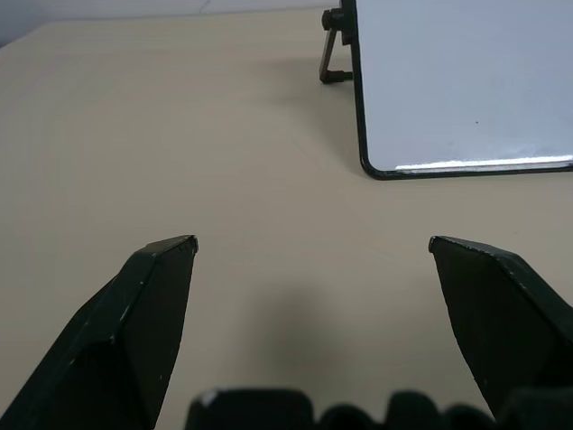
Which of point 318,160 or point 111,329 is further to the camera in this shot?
point 318,160

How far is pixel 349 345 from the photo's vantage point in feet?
0.431

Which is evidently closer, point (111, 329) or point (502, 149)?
point (111, 329)

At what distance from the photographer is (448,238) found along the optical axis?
0.317 feet

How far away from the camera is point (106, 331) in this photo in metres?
0.058

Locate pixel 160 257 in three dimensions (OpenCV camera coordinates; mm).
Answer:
(-27, 9, 75)

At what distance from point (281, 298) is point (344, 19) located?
195mm

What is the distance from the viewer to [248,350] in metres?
0.134

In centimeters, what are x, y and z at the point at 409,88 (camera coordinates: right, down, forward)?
(7.9, -8.2, 23.2)

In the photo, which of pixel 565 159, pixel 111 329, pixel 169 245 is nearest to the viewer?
pixel 111 329

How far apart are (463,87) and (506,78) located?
29 millimetres

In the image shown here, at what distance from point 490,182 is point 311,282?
142mm

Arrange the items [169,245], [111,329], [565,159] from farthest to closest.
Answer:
[565,159] → [169,245] → [111,329]

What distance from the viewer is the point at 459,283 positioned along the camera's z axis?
8.7cm

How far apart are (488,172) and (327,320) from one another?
153mm

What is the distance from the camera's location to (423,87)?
232mm

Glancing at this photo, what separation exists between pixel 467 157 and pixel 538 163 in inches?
1.71

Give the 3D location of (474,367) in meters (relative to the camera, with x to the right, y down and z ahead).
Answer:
(0.042, 0.034, 0.079)

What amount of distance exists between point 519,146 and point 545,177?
26 millimetres

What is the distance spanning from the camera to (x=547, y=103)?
0.742 feet

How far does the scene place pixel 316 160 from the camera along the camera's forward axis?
0.812 feet

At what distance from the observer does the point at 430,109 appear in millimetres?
229

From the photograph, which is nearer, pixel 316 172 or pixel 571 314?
pixel 571 314
